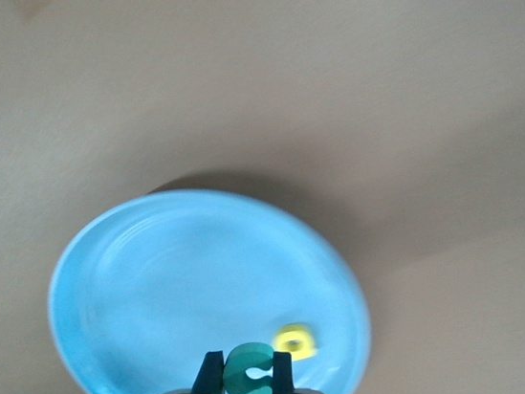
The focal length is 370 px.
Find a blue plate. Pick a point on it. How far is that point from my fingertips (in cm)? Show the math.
Where the fingertips would meet: at (248, 373), depth ≈ 16.4 cm
Blue plate: at (176, 276), depth ≈ 23.6 cm
Ahead = object depth - fingertip depth = 23.6 - 16.4 = 7.2 cm
Right of the fingertips ≈ -5.0 cm
Down from the fingertips ≈ -3.5 cm
Distance = √(ahead² + right² + down²) = √(7.2² + (-5.0)² + (-3.5)²) = 9.4 cm
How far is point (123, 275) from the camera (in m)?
0.24
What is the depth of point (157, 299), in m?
0.24
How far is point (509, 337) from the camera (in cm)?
24.3
